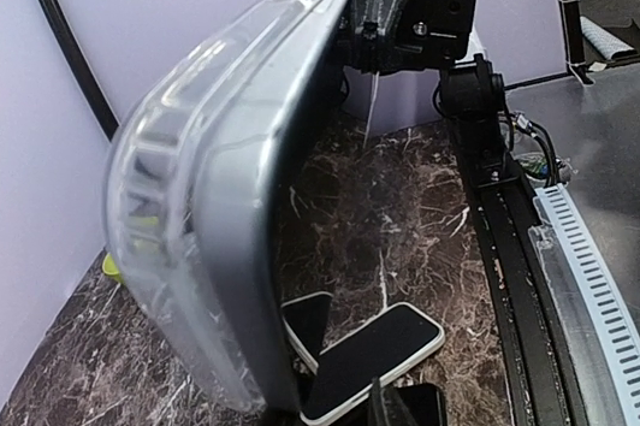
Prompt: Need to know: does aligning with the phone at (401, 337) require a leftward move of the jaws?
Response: No

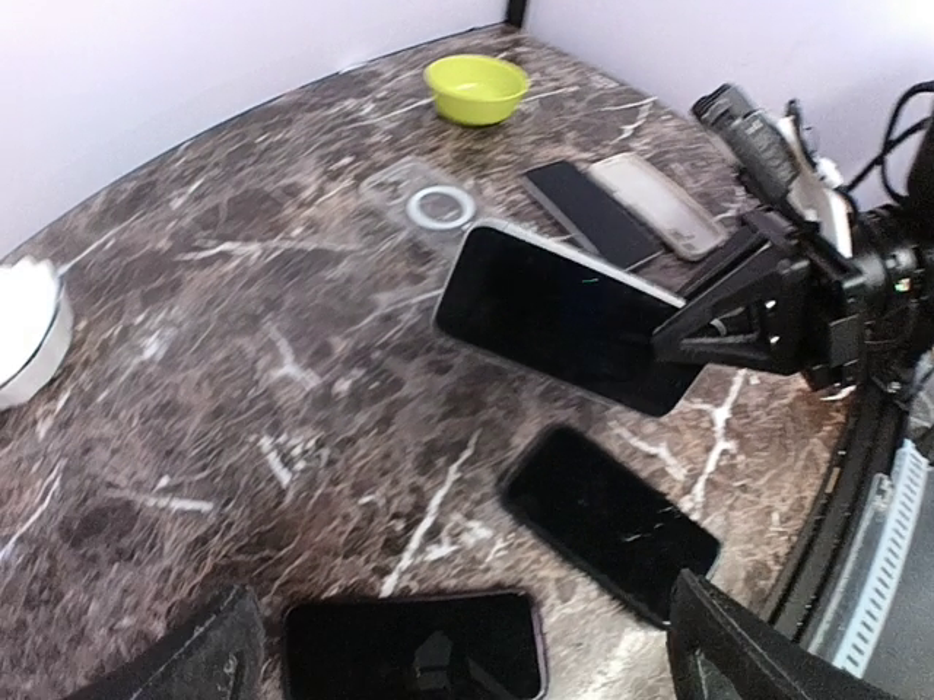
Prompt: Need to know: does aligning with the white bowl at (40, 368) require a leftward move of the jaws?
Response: Yes

